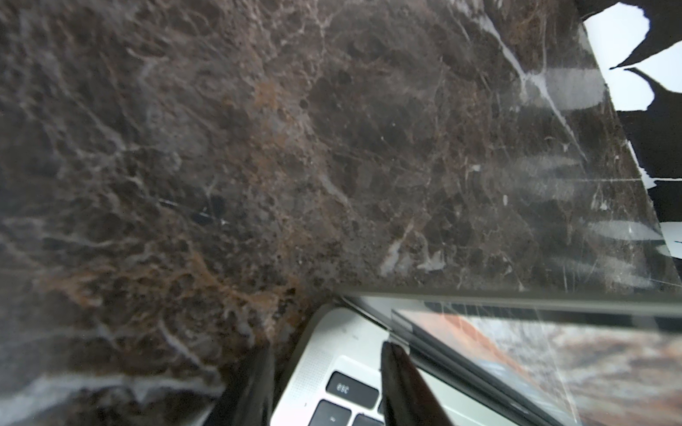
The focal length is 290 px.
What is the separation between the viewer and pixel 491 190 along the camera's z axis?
17.9 centimetres

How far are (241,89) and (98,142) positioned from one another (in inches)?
1.57

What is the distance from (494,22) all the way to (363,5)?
103 millimetres

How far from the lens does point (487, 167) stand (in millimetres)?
175

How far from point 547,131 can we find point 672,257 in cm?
52.4

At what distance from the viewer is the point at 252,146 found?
0.091 m

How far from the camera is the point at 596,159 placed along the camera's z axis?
0.286 m

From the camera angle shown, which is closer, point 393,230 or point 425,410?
point 425,410

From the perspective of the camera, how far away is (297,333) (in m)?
0.107

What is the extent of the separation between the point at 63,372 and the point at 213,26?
0.093 metres

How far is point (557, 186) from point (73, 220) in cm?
28.7

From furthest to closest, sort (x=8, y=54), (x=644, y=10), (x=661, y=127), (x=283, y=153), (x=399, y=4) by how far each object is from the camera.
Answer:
(x=661, y=127)
(x=644, y=10)
(x=399, y=4)
(x=283, y=153)
(x=8, y=54)

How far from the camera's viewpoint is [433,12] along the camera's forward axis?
138 mm

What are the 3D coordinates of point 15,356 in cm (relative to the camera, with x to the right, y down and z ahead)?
(-7.3, 3.0, 6.4)

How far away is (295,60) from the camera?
98mm

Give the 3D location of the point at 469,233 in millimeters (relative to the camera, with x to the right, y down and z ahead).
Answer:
(71, 10, 168)

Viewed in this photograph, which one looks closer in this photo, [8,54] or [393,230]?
[8,54]

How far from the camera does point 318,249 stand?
110 mm

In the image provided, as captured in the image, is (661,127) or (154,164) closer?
(154,164)

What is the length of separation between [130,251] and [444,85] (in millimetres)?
146

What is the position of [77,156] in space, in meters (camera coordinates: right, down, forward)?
(-0.064, -0.013, 0.067)

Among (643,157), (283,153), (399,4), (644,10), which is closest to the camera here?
(283,153)

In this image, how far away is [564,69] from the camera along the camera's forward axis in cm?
23.2
